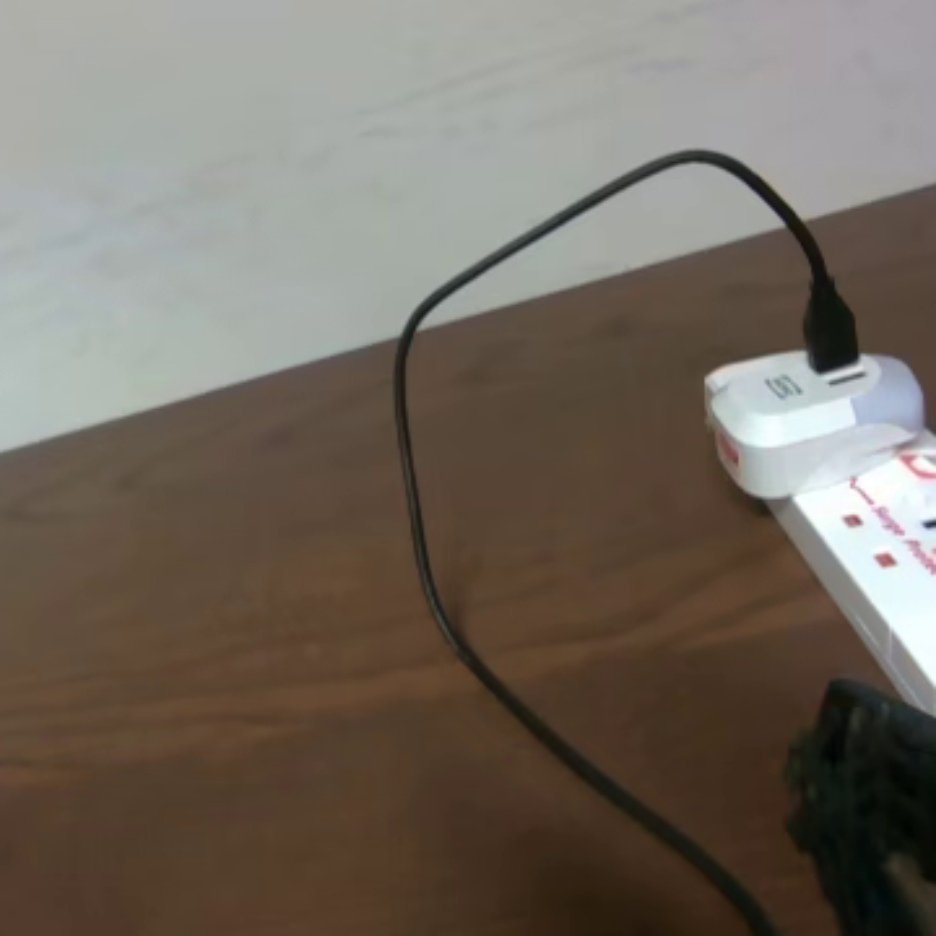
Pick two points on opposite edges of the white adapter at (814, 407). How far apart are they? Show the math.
Physical size ~ 5.1 cm
Edges: (801, 353), (833, 481)
Size in the image = sqrt((833 - 801)**2 + (481 - 353)**2) = 132 px
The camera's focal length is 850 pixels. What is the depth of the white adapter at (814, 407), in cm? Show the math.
Distance from the camera = focal length * physical size / size in the image = 850 * 5.1 / 132 = 32.8 cm
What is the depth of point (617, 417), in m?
0.437
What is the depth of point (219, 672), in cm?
37.1
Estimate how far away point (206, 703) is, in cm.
35.8
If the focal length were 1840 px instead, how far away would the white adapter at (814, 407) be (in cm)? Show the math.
Distance from the camera = focal length * physical size / size in the image = 1840 * 5.1 / 132 = 71.1 cm
